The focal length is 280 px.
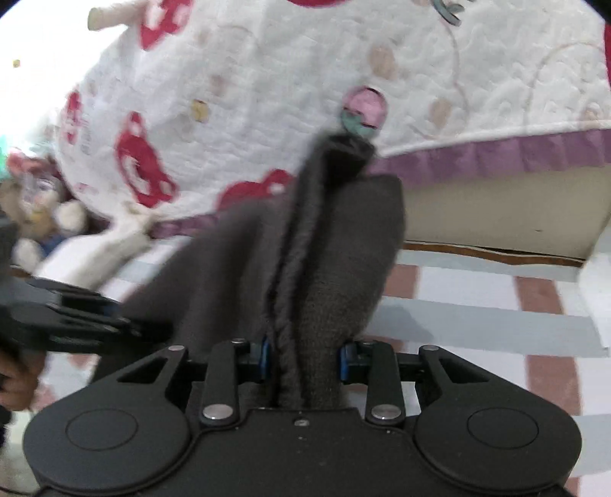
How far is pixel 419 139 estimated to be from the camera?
312mm

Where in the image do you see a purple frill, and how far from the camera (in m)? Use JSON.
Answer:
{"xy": [496, 153], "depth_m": 0.264}

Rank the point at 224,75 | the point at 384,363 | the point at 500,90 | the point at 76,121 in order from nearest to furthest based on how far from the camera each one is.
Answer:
the point at 384,363, the point at 500,90, the point at 224,75, the point at 76,121

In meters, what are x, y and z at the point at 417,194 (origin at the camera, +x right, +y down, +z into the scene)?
(0.160, -0.099, 0.366)

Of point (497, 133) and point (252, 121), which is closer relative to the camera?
point (497, 133)

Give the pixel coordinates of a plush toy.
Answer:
[46,221]

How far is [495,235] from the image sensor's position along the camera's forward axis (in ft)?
1.145

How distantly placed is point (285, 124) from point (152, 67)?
33.4 cm

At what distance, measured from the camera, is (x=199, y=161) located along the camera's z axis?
0.501 m

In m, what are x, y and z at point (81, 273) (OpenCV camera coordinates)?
(-0.452, 0.016, 0.461)

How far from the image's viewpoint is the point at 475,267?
1.126ft

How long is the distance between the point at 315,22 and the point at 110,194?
2.413 ft

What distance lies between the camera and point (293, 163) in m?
0.420

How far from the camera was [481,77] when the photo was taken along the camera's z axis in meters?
0.229

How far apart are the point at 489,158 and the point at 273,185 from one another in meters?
0.329

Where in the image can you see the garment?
(336, 248)

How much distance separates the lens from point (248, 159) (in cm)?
45.1

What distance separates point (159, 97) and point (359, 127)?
0.402 metres

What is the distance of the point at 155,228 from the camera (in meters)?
0.641

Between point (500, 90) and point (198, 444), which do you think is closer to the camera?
point (198, 444)
